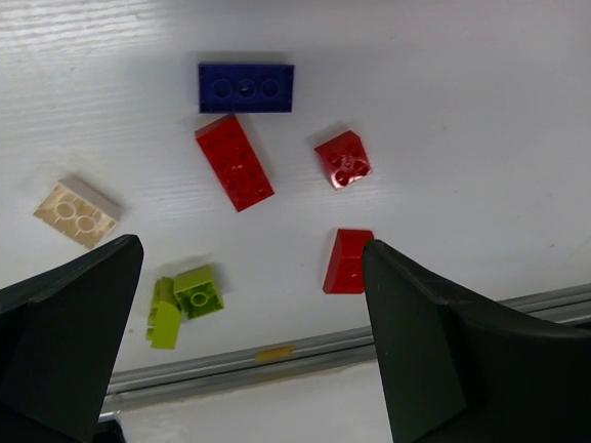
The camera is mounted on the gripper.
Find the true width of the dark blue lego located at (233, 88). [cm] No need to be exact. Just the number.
3

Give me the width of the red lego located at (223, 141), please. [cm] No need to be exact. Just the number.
3

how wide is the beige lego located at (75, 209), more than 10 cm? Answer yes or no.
no

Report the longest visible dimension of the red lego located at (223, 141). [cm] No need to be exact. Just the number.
6

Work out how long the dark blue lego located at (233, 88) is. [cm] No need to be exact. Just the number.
6

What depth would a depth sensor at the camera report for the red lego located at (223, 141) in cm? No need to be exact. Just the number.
27

